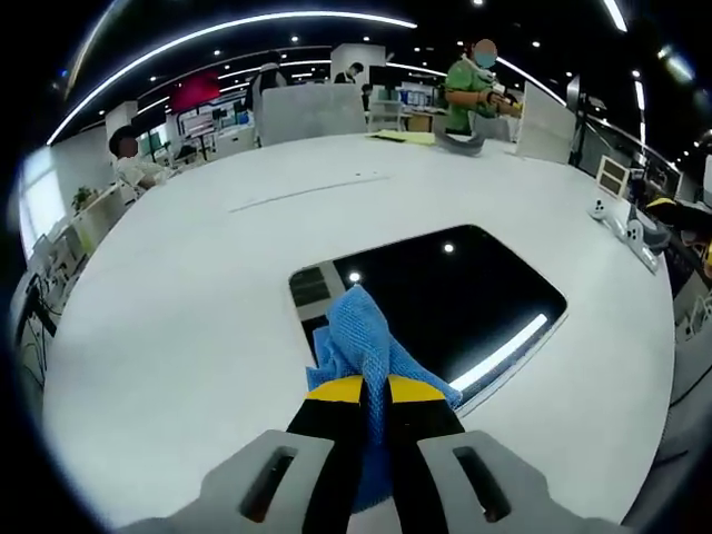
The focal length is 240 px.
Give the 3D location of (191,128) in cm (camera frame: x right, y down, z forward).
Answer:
(-197.0, -159.5, 167.3)

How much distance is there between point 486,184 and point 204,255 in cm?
50.1

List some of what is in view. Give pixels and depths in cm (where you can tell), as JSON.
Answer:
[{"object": "white table", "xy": [167, 322]}, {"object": "cleaning cloth", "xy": [362, 348], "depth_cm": 11.3}]

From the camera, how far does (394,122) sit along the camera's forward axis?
8.750 ft

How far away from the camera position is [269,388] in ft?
0.421

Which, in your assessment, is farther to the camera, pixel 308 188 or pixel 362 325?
pixel 308 188

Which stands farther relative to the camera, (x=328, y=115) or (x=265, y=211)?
(x=328, y=115)

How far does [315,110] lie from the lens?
80.9cm

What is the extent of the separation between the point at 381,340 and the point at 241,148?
8.977 feet

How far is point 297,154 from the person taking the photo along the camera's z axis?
600 millimetres

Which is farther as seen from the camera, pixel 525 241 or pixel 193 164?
pixel 193 164

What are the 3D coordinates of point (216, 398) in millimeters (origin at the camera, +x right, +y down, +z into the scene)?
(-103, 85, 117)

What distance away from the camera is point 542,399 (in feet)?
0.369

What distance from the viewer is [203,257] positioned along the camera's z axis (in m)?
0.233

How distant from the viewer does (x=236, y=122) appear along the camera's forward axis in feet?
12.902

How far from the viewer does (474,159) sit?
0.588 m

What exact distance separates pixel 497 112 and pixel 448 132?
0.384 metres

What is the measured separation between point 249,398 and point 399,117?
3.387m
